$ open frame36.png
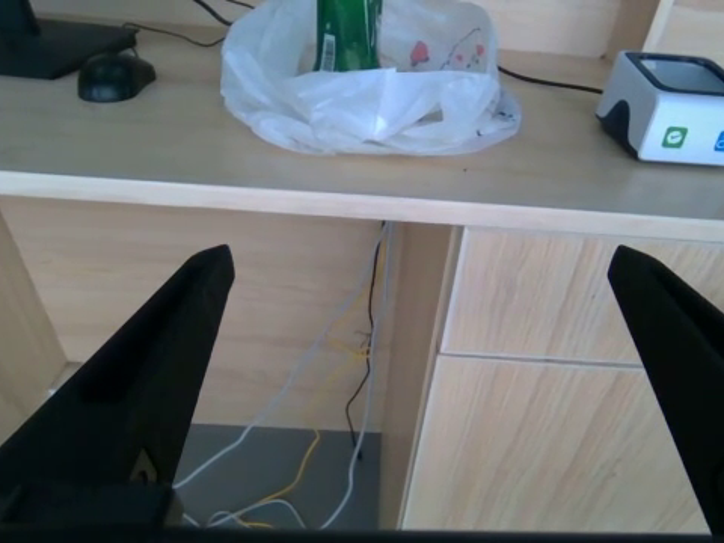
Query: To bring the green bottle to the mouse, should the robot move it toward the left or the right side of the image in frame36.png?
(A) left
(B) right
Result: A
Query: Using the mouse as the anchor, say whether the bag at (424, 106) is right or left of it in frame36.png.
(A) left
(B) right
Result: B
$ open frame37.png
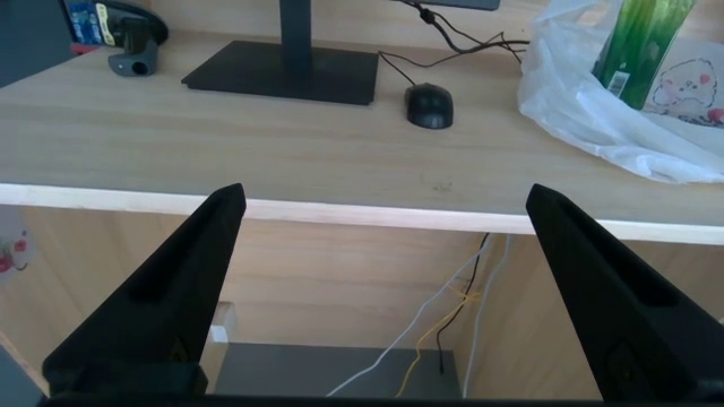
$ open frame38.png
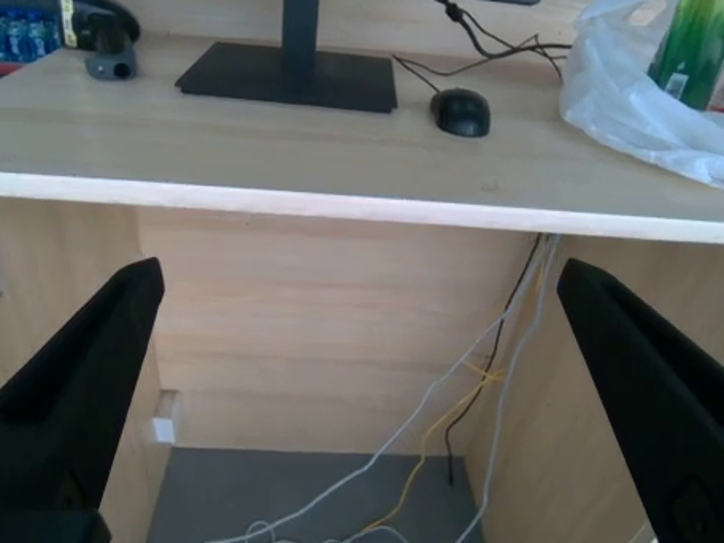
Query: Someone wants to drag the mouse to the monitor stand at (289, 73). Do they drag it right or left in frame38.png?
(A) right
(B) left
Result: B
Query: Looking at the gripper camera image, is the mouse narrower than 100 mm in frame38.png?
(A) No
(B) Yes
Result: B
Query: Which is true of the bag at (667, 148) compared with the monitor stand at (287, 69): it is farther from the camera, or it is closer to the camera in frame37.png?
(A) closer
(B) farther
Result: A
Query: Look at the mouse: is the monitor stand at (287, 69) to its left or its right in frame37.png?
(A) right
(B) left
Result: B
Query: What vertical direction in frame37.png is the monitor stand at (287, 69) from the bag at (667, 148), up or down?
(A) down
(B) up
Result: B
